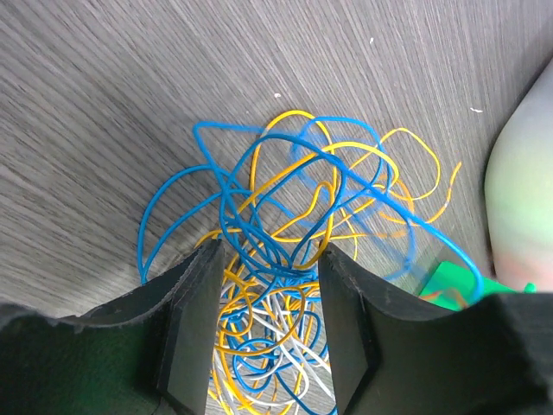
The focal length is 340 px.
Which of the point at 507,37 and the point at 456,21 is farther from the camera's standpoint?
the point at 507,37

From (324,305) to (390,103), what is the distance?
146 mm

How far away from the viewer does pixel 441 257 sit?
341mm

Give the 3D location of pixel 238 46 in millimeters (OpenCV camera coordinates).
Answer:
(-16, -70, 144)

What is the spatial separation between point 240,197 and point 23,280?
0.09m

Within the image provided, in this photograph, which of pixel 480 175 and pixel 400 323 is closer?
pixel 400 323

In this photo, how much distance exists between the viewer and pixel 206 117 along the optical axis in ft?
0.48

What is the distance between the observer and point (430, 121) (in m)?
0.25

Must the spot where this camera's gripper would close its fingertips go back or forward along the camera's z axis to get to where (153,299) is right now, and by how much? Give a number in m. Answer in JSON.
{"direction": "back", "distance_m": 0.065}

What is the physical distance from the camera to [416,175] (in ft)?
0.87

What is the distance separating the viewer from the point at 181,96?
5.35 inches

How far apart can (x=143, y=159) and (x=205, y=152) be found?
0.03m

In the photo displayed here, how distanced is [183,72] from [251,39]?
35 millimetres

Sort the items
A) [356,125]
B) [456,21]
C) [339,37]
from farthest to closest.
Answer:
[456,21]
[356,125]
[339,37]

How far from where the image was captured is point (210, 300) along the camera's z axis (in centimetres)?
12.4

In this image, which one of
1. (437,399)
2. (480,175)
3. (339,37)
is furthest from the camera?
(480,175)

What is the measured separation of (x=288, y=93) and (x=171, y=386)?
136mm

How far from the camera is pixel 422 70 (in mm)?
228

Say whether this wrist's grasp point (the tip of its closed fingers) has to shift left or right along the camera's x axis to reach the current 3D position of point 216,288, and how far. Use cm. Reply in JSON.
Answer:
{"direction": "left", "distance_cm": 2.1}

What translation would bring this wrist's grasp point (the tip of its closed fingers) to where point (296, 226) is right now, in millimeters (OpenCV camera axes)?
(15, -8, 50)

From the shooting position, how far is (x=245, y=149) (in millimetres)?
162

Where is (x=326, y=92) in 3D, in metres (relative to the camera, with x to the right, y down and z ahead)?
(0.026, -0.063, 0.182)

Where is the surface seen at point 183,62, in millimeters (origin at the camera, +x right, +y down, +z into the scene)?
(-37, -58, 132)

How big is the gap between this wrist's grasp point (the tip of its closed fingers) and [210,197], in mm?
36

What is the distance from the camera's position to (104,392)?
0.177 feet

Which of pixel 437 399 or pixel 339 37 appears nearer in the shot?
pixel 437 399
